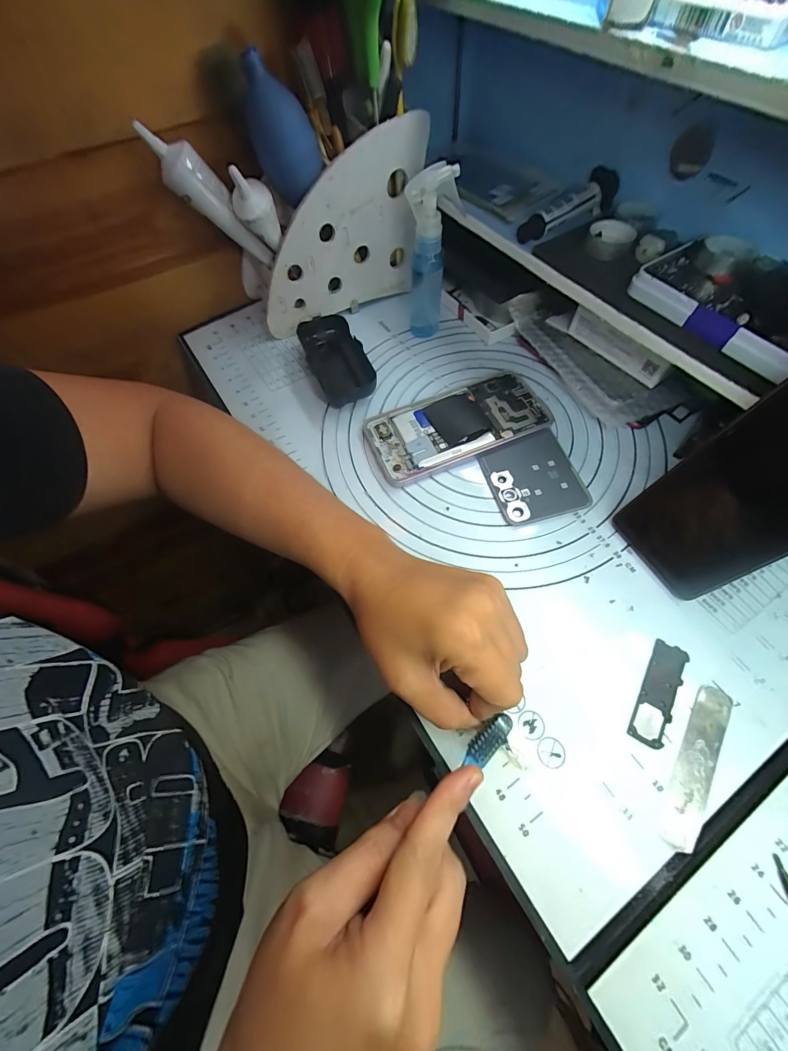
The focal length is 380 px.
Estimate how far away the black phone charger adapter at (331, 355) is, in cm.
37.4
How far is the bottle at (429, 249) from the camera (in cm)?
35.7
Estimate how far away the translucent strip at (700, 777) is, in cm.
22.8
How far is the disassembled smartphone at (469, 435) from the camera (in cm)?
34.2
